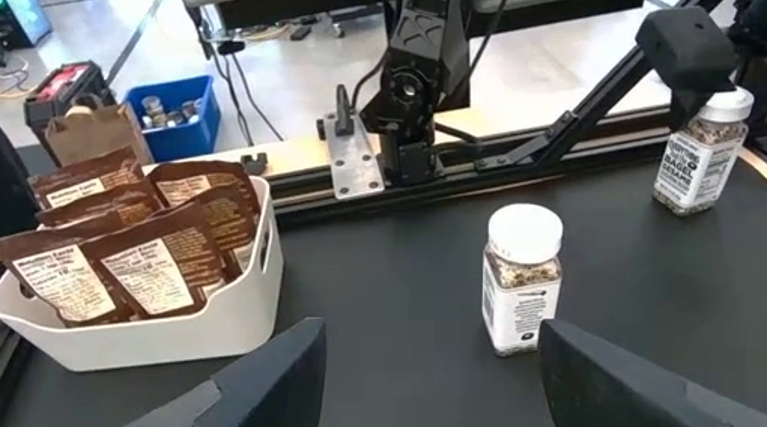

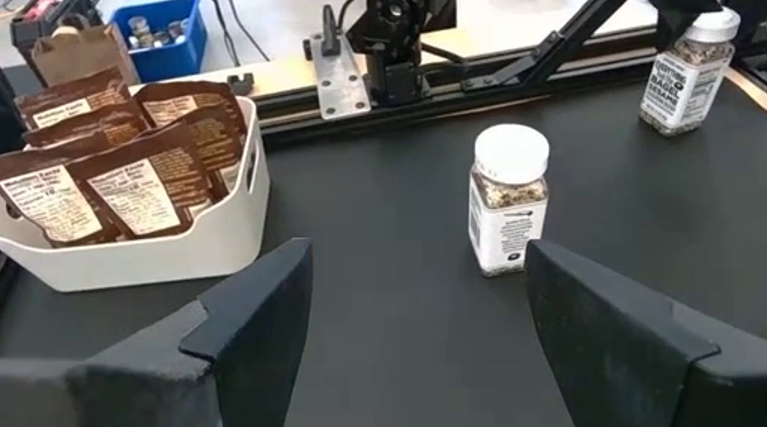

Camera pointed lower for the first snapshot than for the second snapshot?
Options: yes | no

no

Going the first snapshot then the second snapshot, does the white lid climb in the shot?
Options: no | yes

yes

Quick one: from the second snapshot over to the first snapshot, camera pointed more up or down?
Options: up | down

up

